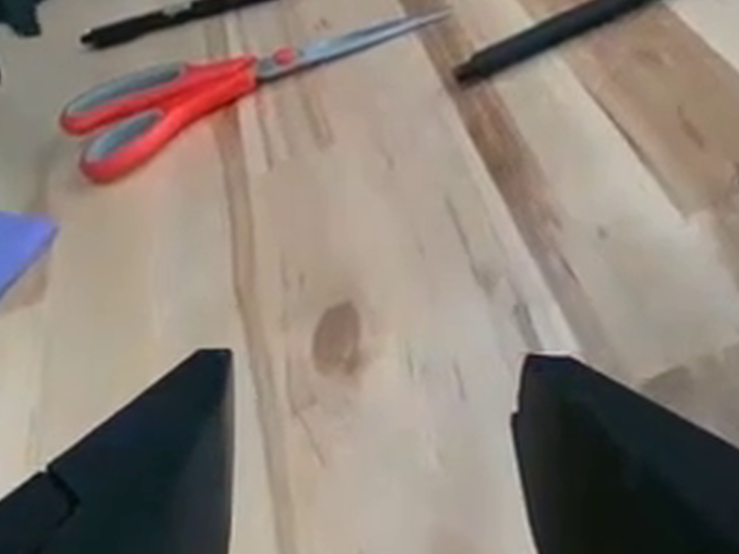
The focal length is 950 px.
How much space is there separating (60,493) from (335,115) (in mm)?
339

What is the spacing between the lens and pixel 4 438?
332 millimetres

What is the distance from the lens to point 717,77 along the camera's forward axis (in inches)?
12.80

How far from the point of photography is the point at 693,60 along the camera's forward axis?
337 mm

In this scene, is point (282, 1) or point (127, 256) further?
point (282, 1)

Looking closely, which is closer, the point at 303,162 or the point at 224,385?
the point at 224,385

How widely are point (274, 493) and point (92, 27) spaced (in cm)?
40.5

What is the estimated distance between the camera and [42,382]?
0.346 meters

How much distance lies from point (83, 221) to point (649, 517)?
1.224 feet

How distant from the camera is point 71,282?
38.4 cm

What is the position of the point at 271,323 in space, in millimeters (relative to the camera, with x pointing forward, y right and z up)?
(322, -34, -15)

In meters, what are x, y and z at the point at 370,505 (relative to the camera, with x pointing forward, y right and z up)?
(0.257, 0.000, -0.060)

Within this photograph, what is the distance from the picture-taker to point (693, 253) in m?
0.277

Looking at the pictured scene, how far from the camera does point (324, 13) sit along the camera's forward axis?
0.471 metres

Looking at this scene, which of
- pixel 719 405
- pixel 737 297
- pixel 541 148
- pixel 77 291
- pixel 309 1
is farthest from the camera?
pixel 309 1

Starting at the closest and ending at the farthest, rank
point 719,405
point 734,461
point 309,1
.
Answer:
point 734,461 < point 719,405 < point 309,1

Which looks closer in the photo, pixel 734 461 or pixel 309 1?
pixel 734 461

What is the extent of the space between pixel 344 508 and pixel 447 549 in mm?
33

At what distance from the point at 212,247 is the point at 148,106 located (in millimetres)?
117

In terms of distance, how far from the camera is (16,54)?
0.599m

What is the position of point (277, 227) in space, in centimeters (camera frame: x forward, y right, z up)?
(36.0, -3.6, 1.9)

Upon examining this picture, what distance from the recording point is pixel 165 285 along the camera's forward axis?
0.359 metres

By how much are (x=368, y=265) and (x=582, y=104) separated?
97 millimetres
